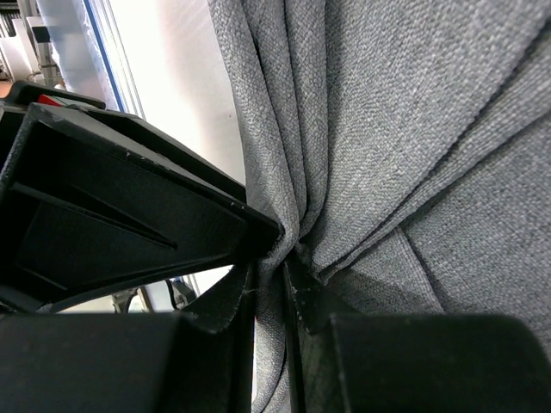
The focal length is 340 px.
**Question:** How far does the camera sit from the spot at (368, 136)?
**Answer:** 10.8 centimetres

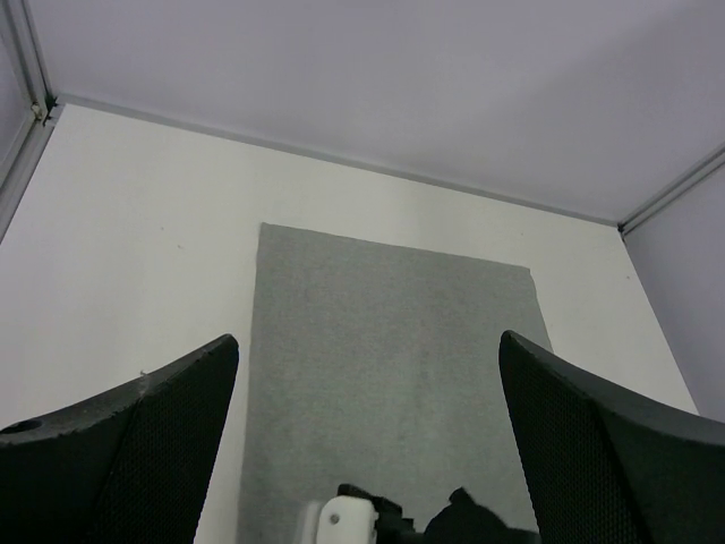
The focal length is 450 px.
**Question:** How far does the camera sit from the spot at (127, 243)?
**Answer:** 56.9 centimetres

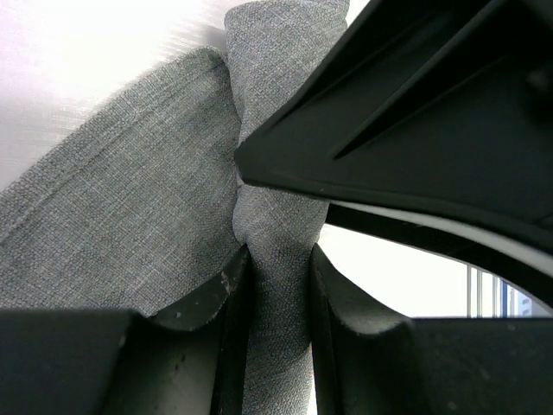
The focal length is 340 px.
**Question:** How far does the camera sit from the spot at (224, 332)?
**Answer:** 7.1 centimetres

